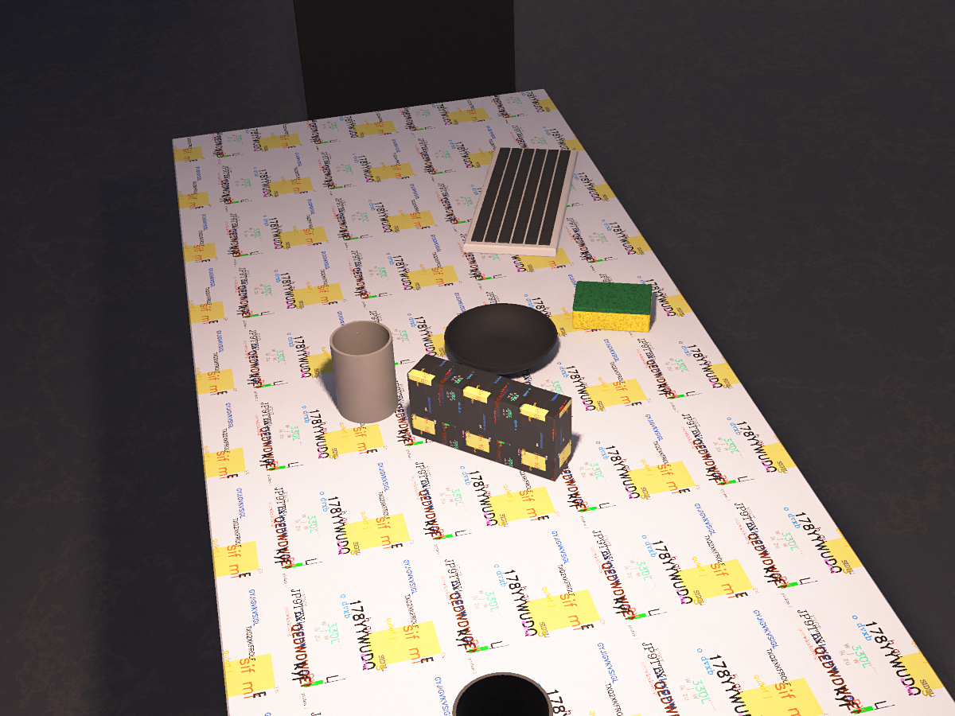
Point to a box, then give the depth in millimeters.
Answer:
(491, 416), 1413 millimeters

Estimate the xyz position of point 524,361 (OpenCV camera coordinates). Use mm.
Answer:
(57, 4, 1595)

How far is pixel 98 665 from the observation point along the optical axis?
2.193m

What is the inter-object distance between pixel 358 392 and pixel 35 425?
148.1 centimetres

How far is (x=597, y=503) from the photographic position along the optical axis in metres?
1.389

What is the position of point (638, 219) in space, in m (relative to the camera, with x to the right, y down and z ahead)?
(0.415, -0.358, 3.331)

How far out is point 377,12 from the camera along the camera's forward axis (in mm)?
3395

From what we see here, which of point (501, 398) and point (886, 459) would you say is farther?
point (886, 459)

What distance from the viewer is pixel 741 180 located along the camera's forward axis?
347.7 cm

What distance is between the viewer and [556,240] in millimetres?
1806

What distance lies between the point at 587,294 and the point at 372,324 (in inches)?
11.98

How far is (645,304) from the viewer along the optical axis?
5.364 ft

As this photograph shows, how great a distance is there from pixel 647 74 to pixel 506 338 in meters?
2.612

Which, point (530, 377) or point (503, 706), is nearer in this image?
point (503, 706)

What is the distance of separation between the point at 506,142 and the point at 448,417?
2.511 feet

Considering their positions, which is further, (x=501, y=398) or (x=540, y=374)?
(x=540, y=374)

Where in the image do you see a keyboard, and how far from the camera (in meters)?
[522, 202], 1.893 meters

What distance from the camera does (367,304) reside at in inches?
67.67

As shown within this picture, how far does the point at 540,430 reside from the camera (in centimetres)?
138.7
